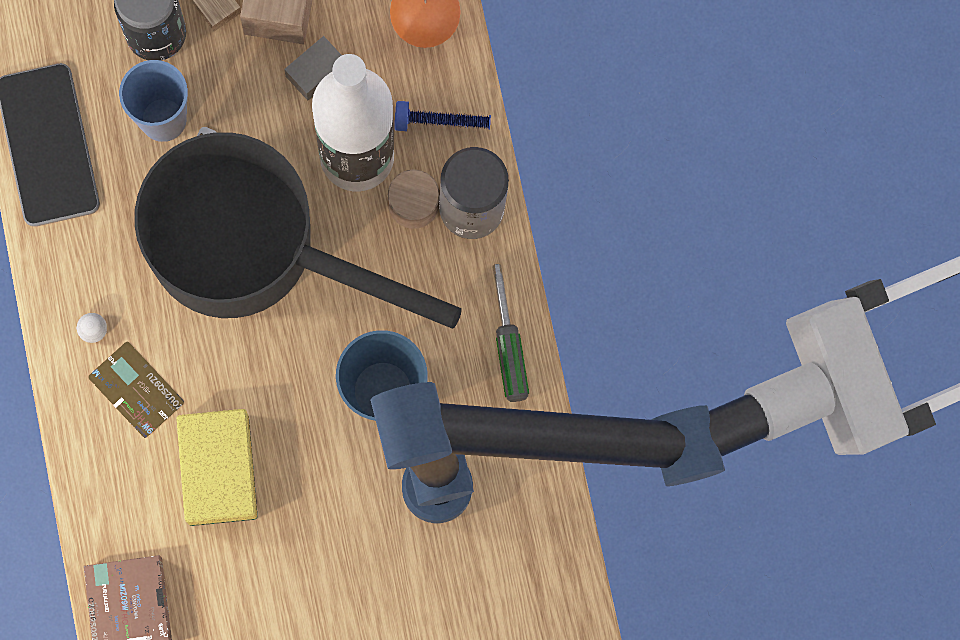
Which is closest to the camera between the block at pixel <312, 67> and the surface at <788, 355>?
block at pixel <312, 67>
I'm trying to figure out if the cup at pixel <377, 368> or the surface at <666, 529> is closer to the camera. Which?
cup at pixel <377, 368>
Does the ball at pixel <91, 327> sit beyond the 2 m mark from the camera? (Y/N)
Y
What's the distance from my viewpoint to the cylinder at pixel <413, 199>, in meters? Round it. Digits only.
2.4
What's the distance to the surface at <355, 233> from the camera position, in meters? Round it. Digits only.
2.5
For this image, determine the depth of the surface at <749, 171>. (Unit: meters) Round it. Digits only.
3.4
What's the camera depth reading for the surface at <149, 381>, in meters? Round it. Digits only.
2.4
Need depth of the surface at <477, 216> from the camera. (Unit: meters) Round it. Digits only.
2.4
